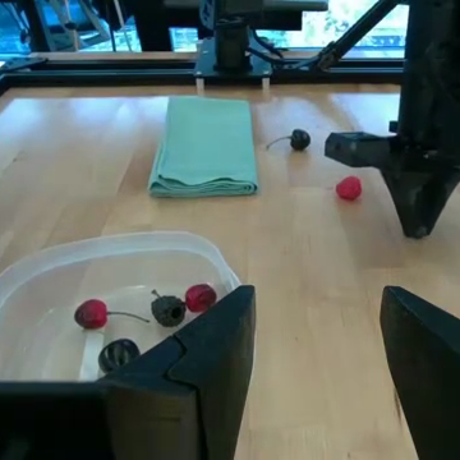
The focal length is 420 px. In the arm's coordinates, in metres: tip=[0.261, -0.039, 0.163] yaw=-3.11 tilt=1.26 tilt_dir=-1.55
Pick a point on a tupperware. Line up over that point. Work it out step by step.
Tupperware: at (31, 320)
Going straight down, the gripper lands: below the image
Error right in the image ≈ -0.193 m
Error up in the image ≈ 0.129 m
Image right, in the arm's axes = (cos(yaw), sin(yaw)) = (cos(-3.11), sin(-3.11)) = (-1.000, -0.032)
Image up, in the arm's axes = (-sin(yaw), cos(yaw)) = (0.032, -1.000)
Move = error right × image right + error up × image up = -0.193 × (-1.000, -0.032) + 0.129 × (0.032, -1.000) = (0.197, -0.123) m
New position = tip + move = (0.261, -0.039) + (0.197, -0.123) = (0.458, -0.162) m
Length of the move = √(0.197² + (-0.123)²) = 0.232 m
Lined up to begin with (within 0.02 m)? 0.232 ≥ 0.02, so no
